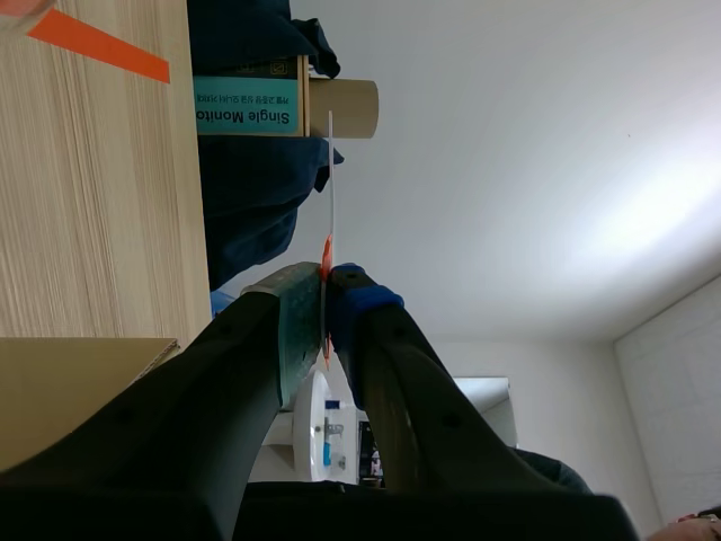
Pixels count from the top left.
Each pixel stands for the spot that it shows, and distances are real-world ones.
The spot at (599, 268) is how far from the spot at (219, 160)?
5.5 feet
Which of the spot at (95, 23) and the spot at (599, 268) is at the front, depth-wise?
the spot at (95, 23)
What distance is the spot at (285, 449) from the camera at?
7.6 feet
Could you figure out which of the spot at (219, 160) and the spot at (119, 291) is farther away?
the spot at (219, 160)
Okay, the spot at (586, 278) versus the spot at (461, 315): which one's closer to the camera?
the spot at (586, 278)
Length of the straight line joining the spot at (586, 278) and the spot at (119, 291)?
6.2 feet
